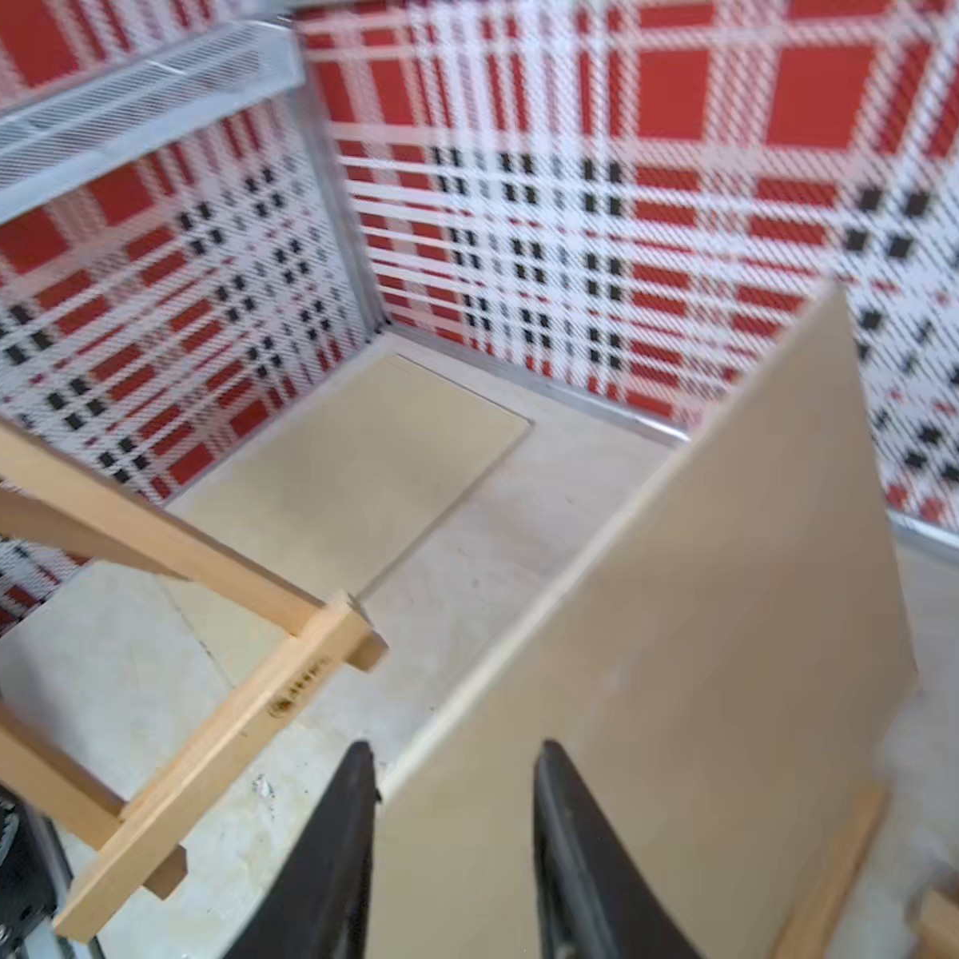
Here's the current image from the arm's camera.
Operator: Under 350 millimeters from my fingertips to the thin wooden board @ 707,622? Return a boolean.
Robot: true
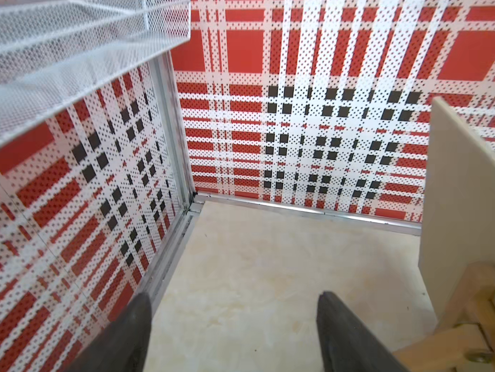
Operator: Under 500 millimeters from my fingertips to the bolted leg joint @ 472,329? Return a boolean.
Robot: true
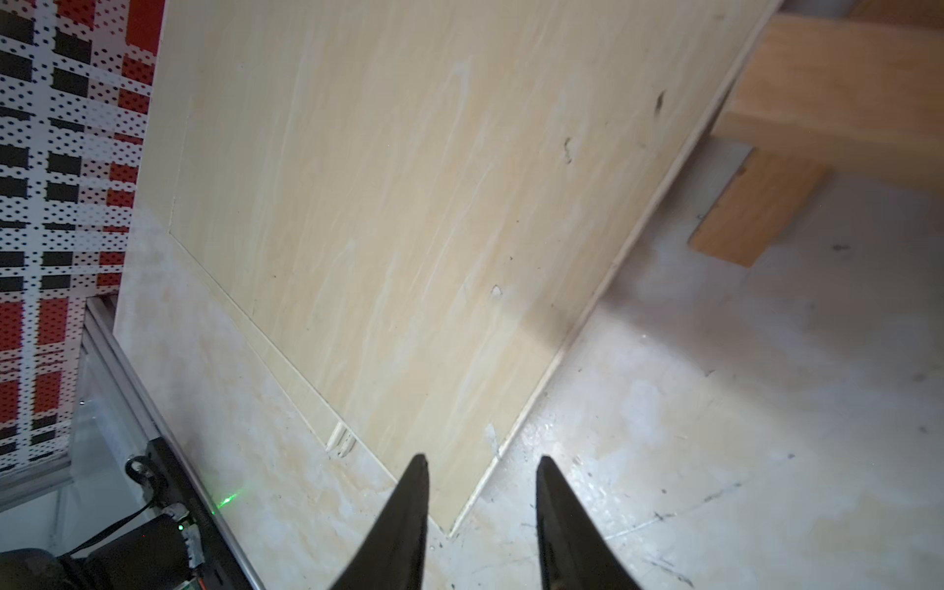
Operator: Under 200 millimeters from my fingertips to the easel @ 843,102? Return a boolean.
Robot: true
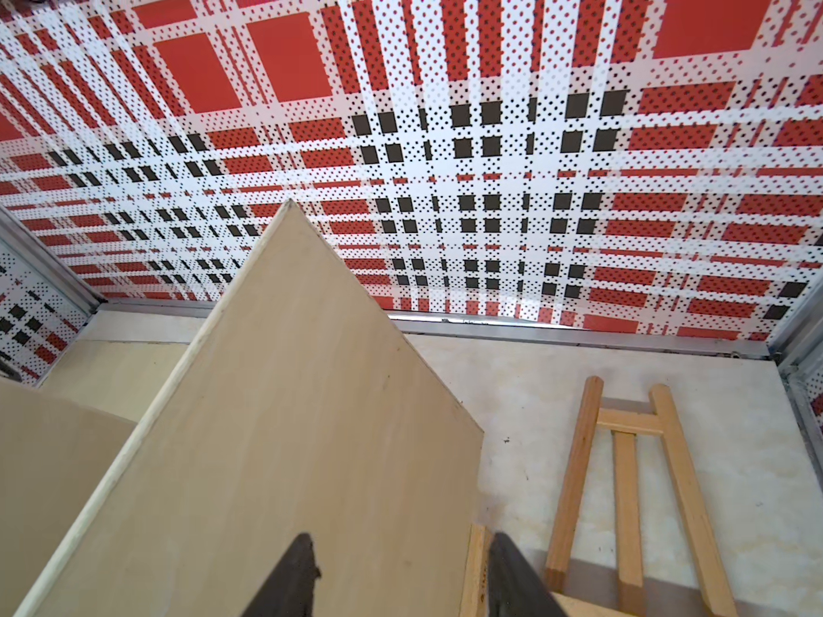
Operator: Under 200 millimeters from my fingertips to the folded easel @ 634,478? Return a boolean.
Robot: false
